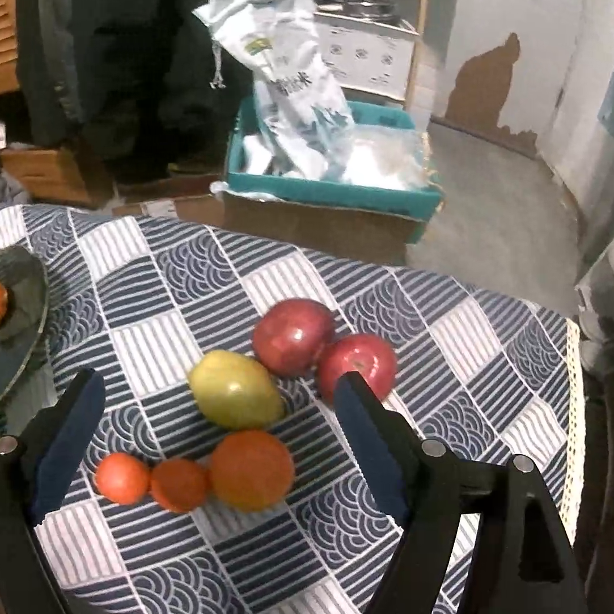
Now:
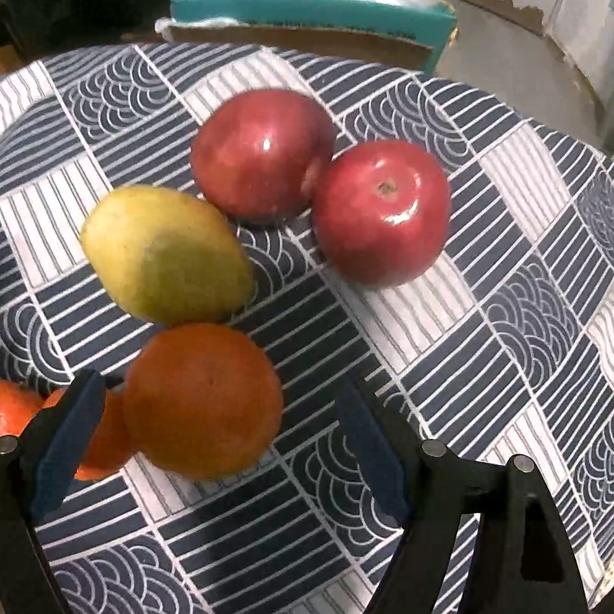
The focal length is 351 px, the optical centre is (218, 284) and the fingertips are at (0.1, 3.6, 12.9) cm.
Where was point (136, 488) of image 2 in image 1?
[199, 522]
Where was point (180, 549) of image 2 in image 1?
[225, 559]
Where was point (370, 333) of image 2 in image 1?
[344, 440]
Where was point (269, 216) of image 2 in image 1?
[294, 375]
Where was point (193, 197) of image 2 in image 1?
[255, 363]
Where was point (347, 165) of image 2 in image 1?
[339, 348]
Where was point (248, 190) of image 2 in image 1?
[285, 362]
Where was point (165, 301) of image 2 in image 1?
[238, 419]
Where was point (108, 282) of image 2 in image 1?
[203, 405]
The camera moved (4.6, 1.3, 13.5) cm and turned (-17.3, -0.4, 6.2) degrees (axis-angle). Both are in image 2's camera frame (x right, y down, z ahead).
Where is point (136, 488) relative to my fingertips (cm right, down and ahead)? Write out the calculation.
Match in image 1: (199, 522)
Lens distortion: too large to triangulate
Depth by eye ≈ 15.5 cm
Right of the camera ≈ -4.2 cm
Down from the camera ≈ 10.5 cm
From the fingertips = (right, down, depth) - fingertips = (-4.2, 10.5, 15.5) - (0.1, 3.6, 12.9) = (-4.3, 6.9, 2.6) cm
Between the fingers? no
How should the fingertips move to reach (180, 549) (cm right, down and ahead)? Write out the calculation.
Match in image 1: (225, 559)
Lens distortion: too large to triangulate
Depth by eye ≈ 13.6 cm
Right of the camera ≈ -1.9 cm
Down from the camera ≈ 13.1 cm
From the fingertips = (right, down, depth) - fingertips = (-1.9, 13.1, 13.6) - (0.1, 3.6, 12.9) = (-2.0, 9.5, 0.7) cm
Between the fingers? no
